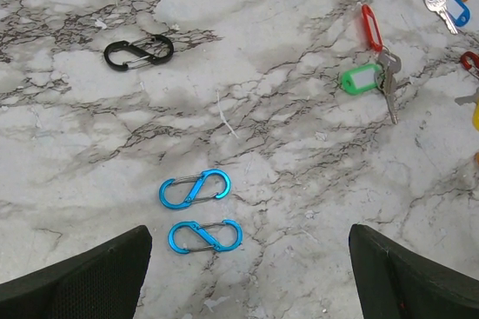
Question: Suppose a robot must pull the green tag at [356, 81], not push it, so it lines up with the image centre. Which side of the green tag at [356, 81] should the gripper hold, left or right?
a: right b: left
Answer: b: left

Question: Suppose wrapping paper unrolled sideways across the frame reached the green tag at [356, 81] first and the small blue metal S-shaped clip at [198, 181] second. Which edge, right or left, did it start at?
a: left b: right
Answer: b: right

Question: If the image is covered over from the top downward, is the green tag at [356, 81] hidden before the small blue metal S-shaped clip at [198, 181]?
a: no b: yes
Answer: b: yes

